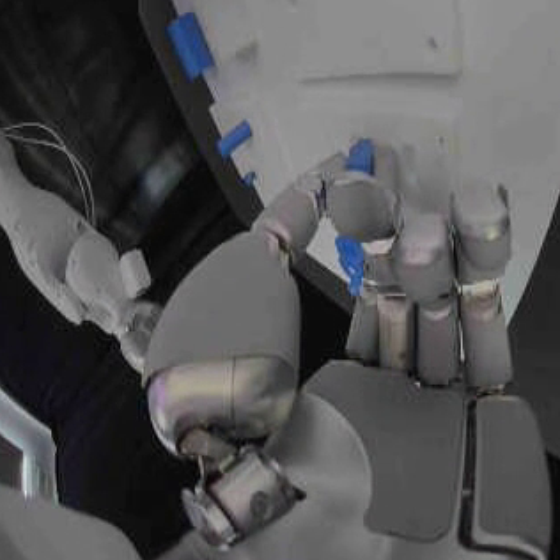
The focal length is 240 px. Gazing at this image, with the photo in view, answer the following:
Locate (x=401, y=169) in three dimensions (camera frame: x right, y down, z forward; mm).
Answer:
(67, -49, 115)

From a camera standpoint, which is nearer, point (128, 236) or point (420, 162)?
point (420, 162)

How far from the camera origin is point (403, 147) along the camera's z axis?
0.10m

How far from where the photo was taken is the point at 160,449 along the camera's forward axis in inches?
33.65

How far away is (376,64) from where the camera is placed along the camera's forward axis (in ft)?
0.28

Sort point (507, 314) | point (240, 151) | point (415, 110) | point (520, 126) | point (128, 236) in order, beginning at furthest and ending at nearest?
1. point (128, 236)
2. point (240, 151)
3. point (507, 314)
4. point (415, 110)
5. point (520, 126)

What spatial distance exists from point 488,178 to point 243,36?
7.41 inches

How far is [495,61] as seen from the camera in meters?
0.05

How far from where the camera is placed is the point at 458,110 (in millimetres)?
76

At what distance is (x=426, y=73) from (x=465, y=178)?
0.161ft

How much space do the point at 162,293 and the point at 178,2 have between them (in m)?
1.31

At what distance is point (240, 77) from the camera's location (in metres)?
0.21

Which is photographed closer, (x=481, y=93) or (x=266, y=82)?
(x=481, y=93)

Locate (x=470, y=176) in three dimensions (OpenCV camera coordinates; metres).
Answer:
(0.095, -0.040, 0.090)

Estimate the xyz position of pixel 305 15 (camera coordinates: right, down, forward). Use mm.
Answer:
(7, -115, 98)

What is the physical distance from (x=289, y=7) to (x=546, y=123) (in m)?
0.14

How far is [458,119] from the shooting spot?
0.08 m

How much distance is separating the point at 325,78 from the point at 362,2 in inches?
2.25

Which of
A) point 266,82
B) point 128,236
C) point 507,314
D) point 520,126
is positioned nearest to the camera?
point 520,126

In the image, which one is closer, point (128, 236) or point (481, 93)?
point (481, 93)

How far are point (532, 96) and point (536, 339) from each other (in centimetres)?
15.2

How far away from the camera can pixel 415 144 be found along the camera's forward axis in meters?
0.10

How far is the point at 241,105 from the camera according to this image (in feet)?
0.72
